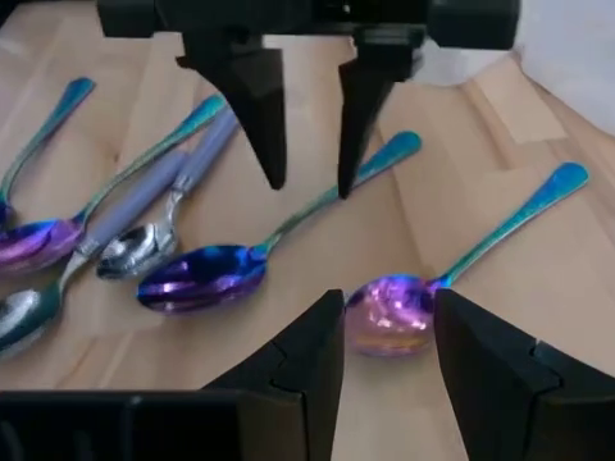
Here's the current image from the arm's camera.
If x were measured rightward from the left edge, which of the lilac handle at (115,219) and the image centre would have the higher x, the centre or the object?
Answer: the centre
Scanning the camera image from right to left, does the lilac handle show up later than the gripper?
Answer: yes
